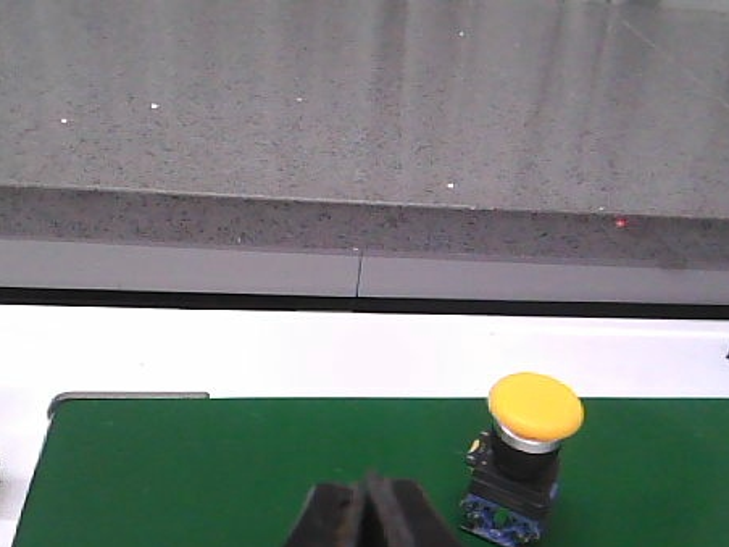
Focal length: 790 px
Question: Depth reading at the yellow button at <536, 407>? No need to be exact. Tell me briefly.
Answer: 13 in from the camera.

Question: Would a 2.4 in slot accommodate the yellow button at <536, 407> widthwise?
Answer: Yes.

